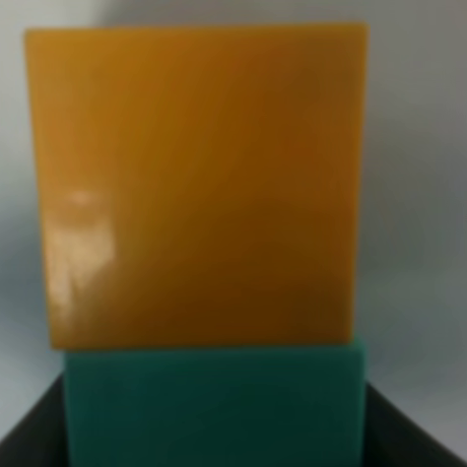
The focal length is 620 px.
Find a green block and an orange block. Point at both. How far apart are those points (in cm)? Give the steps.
Green block: pixel (219, 414), depth ≈ 9.4 cm
Orange block: pixel (199, 148), depth ≈ 8.6 cm
Offset in the image plane ≈ 3.9 cm
Depth offset = 9.4 - 8.6 = 0.8 cm
Straight-line distance = sqrt(offset in the image plane^2 + depth offset^2) = sqrt(3.9^2 + 0.8^2) = 4.0 cm
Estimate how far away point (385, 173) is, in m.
0.122
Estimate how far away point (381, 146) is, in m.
0.121
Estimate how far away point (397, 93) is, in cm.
11.9
